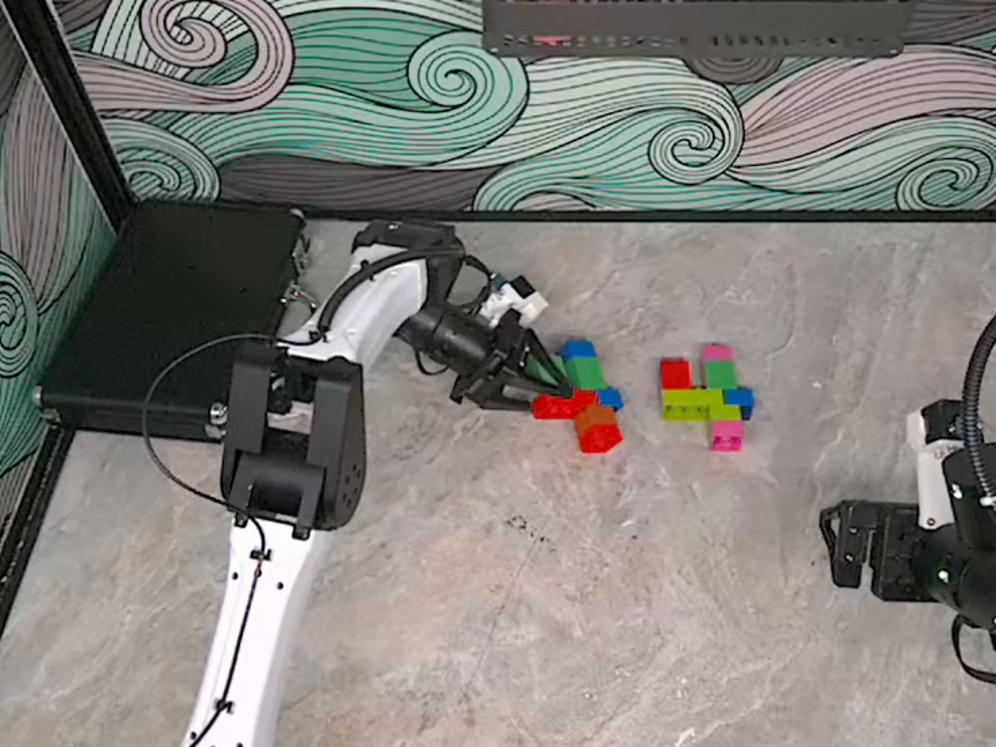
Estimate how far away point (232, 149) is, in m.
1.198
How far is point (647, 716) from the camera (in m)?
0.850
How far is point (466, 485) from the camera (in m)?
0.992
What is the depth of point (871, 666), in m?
0.877
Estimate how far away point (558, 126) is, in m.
1.181
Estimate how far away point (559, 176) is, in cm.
122.6
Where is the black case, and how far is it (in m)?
(186, 295), 1.092 m
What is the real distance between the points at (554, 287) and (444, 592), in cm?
39.3
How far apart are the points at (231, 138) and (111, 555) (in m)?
0.504
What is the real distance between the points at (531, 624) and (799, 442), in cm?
34.0
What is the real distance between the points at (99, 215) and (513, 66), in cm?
55.5
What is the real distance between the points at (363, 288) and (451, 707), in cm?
37.3
